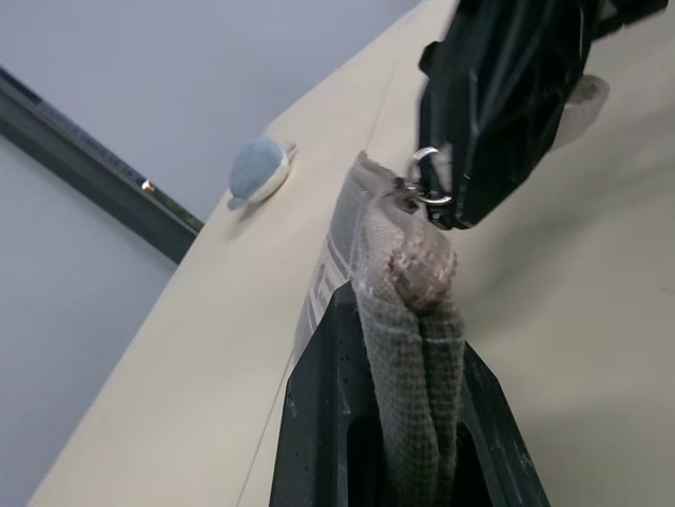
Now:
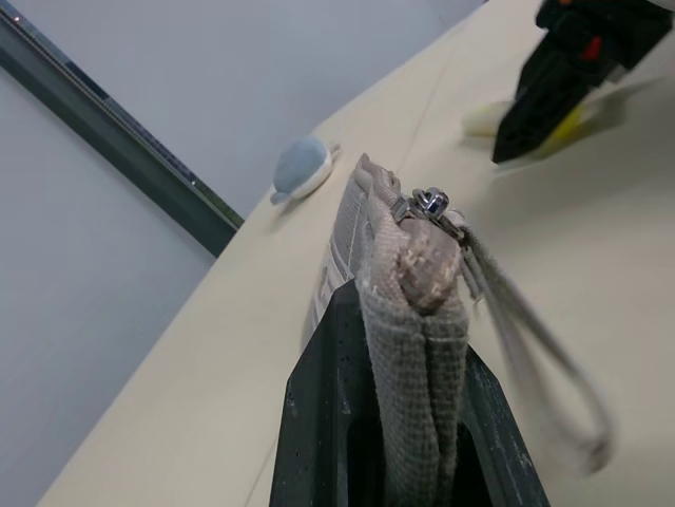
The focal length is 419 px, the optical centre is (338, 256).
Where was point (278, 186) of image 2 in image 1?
[235, 191]
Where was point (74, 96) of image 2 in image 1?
[5, 104]
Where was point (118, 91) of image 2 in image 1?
[55, 96]
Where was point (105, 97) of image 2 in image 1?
[41, 103]
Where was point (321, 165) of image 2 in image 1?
[277, 167]
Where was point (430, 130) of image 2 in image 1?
[386, 128]
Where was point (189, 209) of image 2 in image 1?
[143, 217]
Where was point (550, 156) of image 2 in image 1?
hidden
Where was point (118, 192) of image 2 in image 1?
[65, 204]
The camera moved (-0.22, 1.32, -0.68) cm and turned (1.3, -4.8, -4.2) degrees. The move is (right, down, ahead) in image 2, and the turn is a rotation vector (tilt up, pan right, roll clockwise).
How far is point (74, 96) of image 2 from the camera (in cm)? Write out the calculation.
In image 1: (5, 104)
Lens distortion: small
With the camera's turn undone = (5, 104) rotated by (-1.3, 4.8, 4.2) degrees = (72, 102)
Parallax in y = 102 - 96 = 6 px, too small to triangulate
Depth ≈ 82.1 cm
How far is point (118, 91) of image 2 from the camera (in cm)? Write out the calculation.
In image 1: (55, 96)
Lens distortion: small
With the camera's turn undone = (55, 96) rotated by (-1.3, 4.8, 4.2) degrees = (117, 96)
Parallax in y = 96 - 91 = 5 px, too small to triangulate
Depth ≈ 86.5 cm
